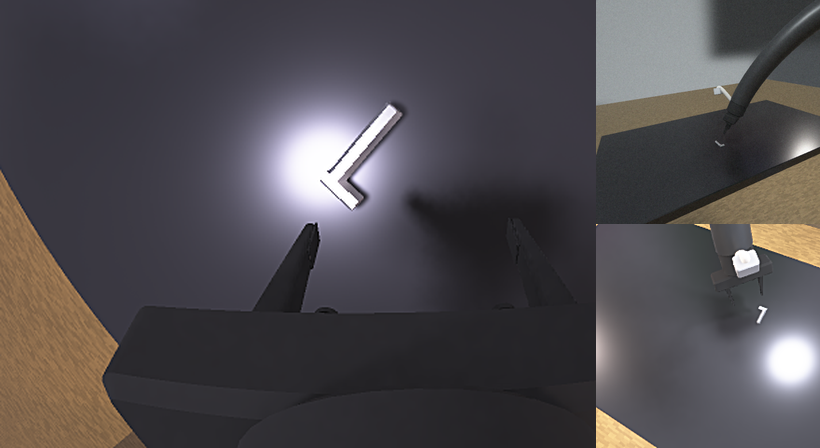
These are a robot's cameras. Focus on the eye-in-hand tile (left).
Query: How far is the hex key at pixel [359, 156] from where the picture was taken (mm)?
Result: approximately 175 mm
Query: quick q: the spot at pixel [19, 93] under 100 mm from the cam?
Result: no
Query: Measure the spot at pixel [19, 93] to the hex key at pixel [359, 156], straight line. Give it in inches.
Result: approximately 9.7 in
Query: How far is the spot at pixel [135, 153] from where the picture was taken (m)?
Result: approximately 0.230 m
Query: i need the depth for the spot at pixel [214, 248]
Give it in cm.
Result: approximately 22.0 cm
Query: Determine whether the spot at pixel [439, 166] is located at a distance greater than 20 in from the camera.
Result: no
